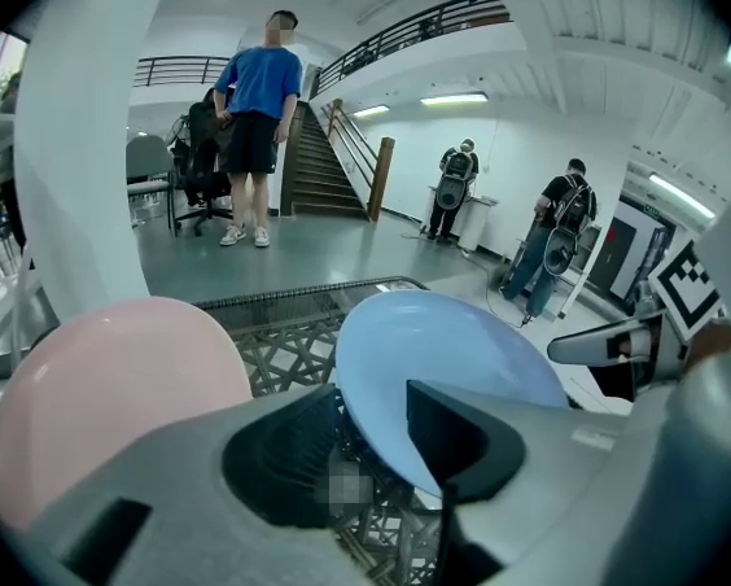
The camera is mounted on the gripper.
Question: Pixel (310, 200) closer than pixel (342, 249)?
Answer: nope

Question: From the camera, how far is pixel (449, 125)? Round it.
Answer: approximately 2.6 meters

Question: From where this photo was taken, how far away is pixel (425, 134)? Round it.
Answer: approximately 2.9 meters

